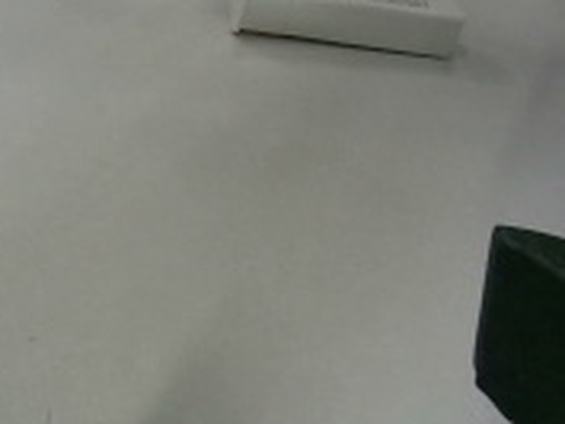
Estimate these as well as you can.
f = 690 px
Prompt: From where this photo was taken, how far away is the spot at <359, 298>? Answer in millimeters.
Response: 199mm from the camera.

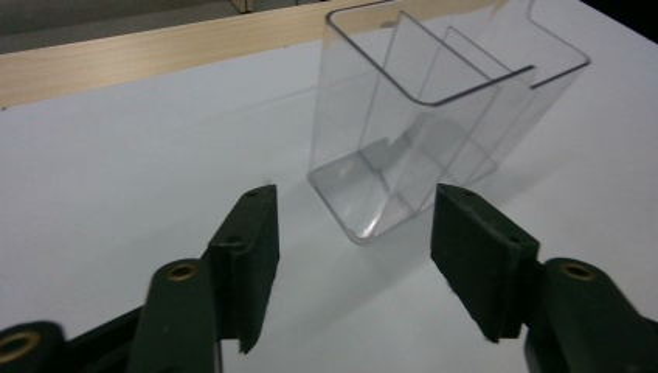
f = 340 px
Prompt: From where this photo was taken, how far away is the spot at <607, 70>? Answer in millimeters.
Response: 336mm from the camera.

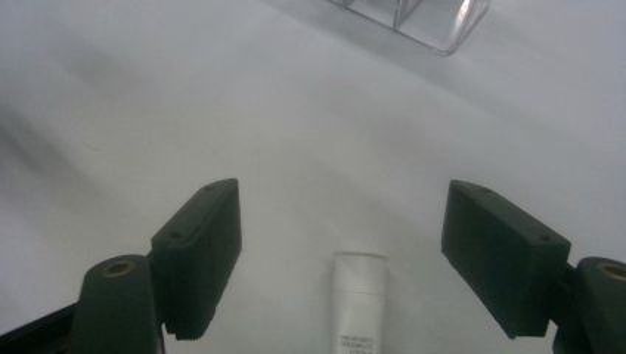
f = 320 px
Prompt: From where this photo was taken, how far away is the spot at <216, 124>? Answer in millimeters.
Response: 206mm from the camera.

